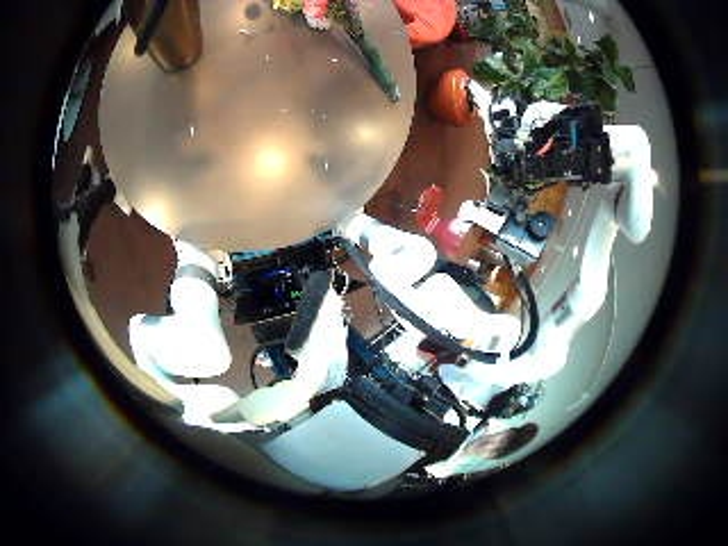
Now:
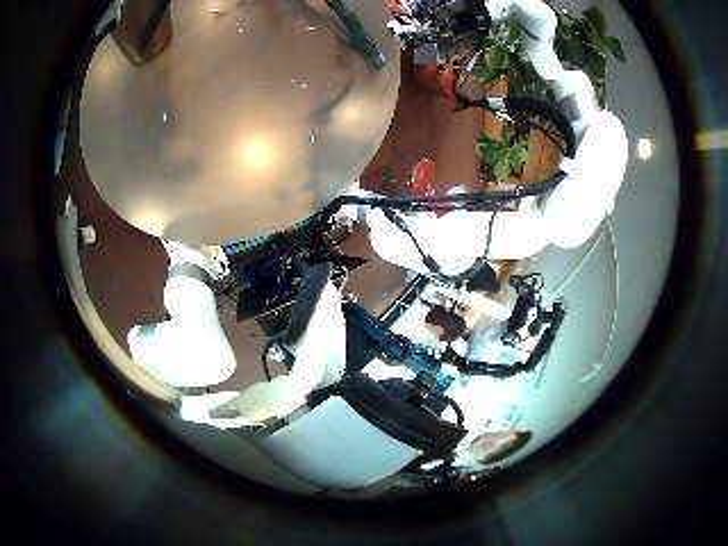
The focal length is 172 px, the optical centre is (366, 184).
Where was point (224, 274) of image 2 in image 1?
[226, 279]
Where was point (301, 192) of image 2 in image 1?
[309, 213]
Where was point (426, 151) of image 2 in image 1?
[435, 178]
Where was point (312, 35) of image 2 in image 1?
[334, 66]
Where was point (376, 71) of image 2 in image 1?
[390, 106]
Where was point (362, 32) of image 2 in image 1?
[381, 67]
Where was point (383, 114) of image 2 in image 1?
[394, 145]
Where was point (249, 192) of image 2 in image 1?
[260, 207]
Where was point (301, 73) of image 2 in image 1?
[320, 102]
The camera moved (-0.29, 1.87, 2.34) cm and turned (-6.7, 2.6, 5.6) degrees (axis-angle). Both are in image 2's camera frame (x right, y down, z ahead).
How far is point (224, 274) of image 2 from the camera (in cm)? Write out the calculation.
Match in image 1: (226, 279)
Lens distortion: too large to triangulate
Depth ~ 32.1 cm
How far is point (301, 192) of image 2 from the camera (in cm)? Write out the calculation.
Match in image 1: (309, 213)
Lens distortion: small
With the camera's turn undone = (309, 213) rotated by (6.7, -2.6, -5.6) degrees = (303, 199)
Shift in y = 199 - 192 = 7 px, too small to triangulate
Depth ~ 37.8 cm
